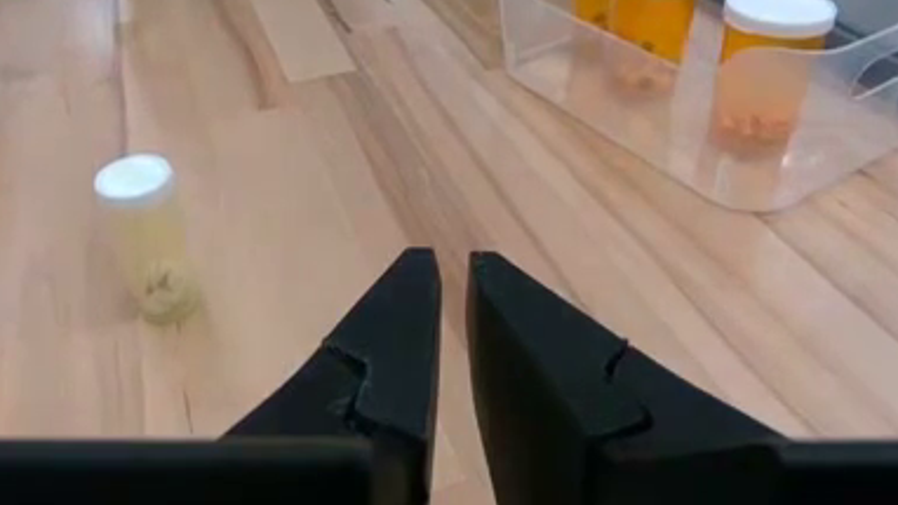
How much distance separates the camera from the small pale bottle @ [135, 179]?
27.0 cm
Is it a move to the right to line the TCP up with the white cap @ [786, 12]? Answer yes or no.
yes
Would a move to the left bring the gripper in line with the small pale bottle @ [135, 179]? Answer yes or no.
yes
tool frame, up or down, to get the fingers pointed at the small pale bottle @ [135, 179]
down
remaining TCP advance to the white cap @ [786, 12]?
23.8 cm
